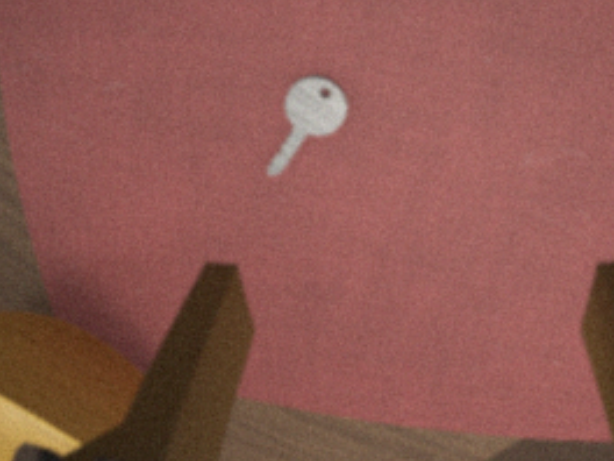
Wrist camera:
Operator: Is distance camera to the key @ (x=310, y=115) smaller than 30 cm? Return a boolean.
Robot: True
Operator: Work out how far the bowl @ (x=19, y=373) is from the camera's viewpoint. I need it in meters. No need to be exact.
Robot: 0.20 m
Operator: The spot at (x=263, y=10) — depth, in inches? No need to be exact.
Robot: 6 in
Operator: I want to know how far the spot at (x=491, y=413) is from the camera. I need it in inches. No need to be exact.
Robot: 10 in
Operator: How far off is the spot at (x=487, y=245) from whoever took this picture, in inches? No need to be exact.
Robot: 8 in
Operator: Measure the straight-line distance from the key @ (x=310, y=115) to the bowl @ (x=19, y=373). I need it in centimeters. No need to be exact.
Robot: 16 cm
